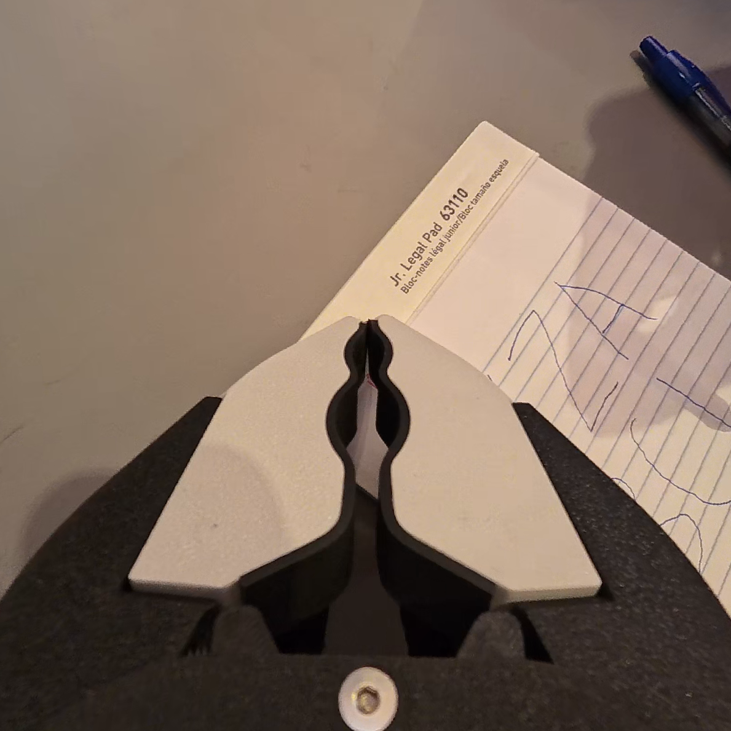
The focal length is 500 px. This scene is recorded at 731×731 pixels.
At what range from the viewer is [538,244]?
0.548ft

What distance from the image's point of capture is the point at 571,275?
0.542ft

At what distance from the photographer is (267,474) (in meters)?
0.080

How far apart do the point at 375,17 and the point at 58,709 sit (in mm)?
216

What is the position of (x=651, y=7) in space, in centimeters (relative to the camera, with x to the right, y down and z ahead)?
(11.9, -14.9, 20.0)

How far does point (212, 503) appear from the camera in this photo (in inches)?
2.96

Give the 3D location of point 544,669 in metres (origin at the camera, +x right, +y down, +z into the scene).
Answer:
(0.019, 0.032, 0.053)

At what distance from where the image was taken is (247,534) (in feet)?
0.232

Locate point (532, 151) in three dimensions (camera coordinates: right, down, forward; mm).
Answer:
(61, -78, 176)

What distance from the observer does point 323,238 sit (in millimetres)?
160

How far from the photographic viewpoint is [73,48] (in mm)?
167

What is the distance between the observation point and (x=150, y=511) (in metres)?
0.074

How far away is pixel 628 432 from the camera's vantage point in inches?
6.05
